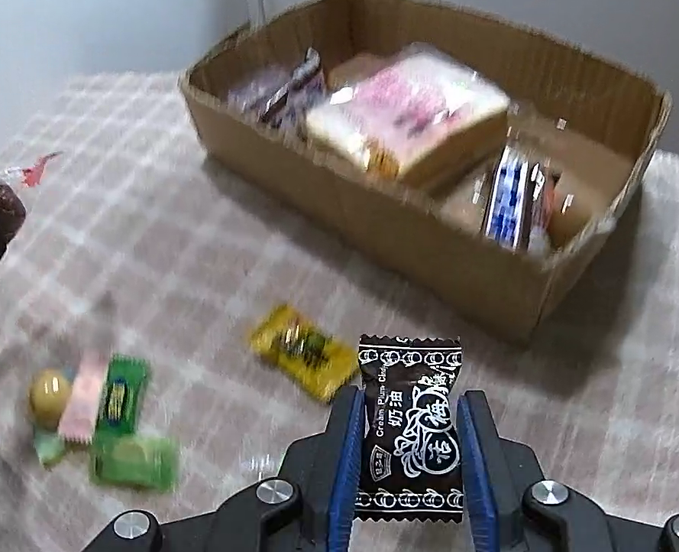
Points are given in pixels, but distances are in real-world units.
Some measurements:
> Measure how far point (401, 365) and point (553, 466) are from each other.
about 96 mm
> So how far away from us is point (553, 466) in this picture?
about 163 mm
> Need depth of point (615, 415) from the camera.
about 170 mm
